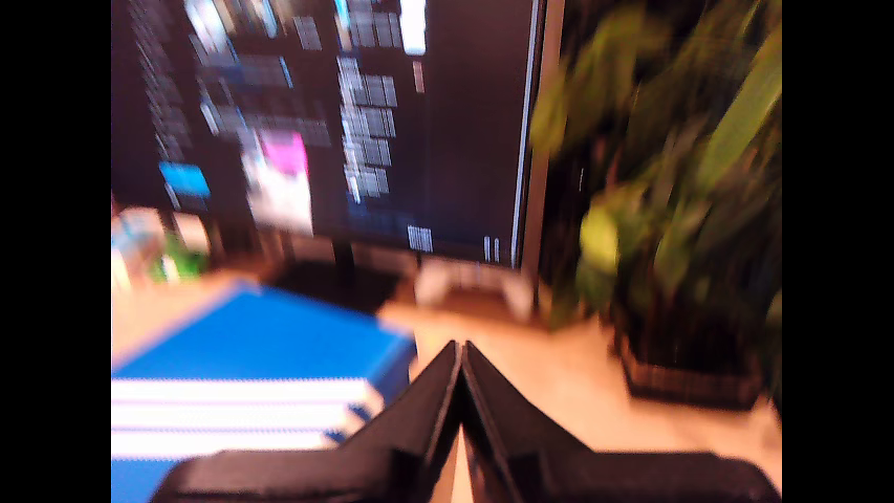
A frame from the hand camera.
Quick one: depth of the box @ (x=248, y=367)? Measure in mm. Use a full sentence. In this image, the depth of the box @ (x=248, y=367) is roughly 367 mm.
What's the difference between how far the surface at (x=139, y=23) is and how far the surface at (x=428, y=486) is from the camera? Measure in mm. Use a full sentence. The additional distance from the camera to the surface at (x=139, y=23), beyond the surface at (x=428, y=486), is 449 mm.
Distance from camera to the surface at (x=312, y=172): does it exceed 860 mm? no
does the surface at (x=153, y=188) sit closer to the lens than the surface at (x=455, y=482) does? no
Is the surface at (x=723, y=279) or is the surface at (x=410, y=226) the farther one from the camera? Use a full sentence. Given the surface at (x=723, y=279) and the surface at (x=410, y=226), the farther one from the lens is the surface at (x=410, y=226).
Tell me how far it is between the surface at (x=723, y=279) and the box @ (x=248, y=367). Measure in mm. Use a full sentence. distance from the surface at (x=723, y=279) to the box @ (x=248, y=367) is roughly 414 mm
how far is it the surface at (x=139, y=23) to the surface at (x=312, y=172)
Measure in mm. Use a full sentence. The actual distance between the surface at (x=139, y=23) and the surface at (x=312, y=172) is close to 254 mm.
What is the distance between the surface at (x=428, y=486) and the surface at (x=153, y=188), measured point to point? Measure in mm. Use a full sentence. The surface at (x=428, y=486) and the surface at (x=153, y=188) sit about 663 mm from each other.
